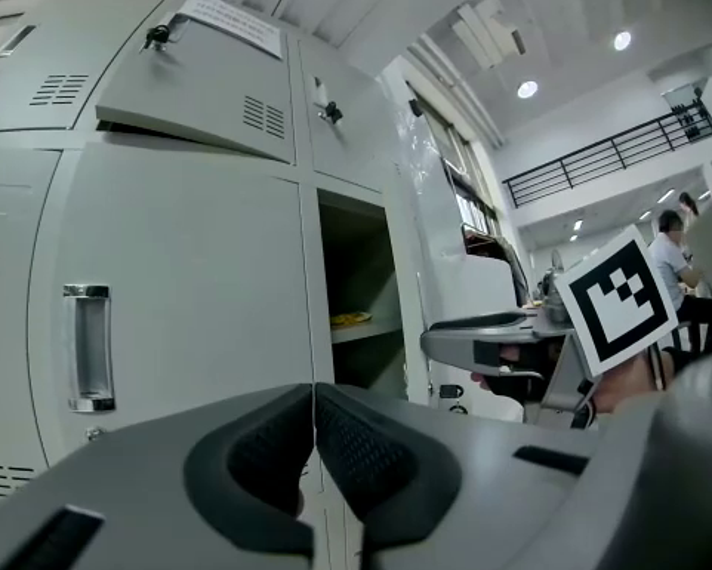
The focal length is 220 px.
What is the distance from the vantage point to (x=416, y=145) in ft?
2.523

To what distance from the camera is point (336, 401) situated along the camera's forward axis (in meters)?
0.092

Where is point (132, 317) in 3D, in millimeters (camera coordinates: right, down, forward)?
(-188, 31, 134)

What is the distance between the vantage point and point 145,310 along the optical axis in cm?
14.3

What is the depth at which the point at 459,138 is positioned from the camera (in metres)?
4.792

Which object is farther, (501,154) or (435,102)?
(501,154)

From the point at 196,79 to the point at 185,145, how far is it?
108 mm

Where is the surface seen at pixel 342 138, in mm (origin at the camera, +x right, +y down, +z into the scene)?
(-17, -274, 374)

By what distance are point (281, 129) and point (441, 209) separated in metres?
0.644

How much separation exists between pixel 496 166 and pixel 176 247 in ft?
25.023

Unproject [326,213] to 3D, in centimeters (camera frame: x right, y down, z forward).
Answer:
(-5.1, -12.8, 38.7)

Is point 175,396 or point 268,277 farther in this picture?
point 268,277

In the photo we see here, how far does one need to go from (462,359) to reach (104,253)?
1.061 ft

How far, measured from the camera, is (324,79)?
0.382 meters

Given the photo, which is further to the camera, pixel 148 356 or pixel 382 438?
pixel 148 356

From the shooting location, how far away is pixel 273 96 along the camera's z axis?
0.899 feet

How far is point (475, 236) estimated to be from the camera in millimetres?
2026

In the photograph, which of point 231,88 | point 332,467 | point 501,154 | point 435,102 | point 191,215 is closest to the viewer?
point 332,467

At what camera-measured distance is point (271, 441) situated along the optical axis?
72 millimetres

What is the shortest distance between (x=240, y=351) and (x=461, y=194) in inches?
156.01

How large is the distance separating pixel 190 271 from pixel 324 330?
17.0 centimetres

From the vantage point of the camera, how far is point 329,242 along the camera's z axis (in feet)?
1.974

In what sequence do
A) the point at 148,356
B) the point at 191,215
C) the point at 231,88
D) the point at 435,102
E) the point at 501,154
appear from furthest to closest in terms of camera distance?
the point at 501,154 > the point at 435,102 > the point at 231,88 > the point at 191,215 > the point at 148,356
